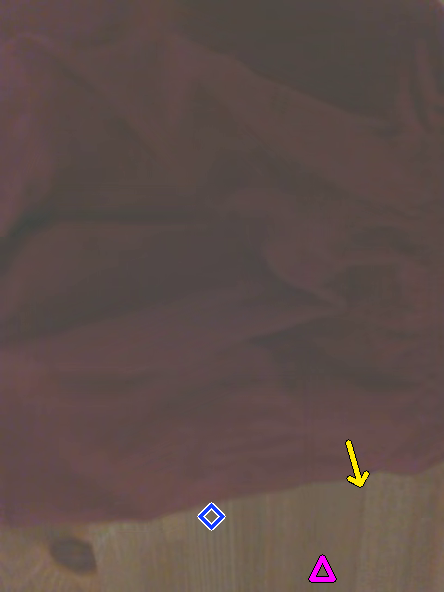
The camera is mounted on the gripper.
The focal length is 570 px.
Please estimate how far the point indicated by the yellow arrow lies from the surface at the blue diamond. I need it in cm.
About 7.4 centimetres, straight-line.
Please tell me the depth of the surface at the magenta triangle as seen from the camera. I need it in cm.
Close to 30.5 centimetres.
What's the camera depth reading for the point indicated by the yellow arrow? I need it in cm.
That's 27.8 centimetres.
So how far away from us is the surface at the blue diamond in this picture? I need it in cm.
Estimated at 27.8 centimetres.
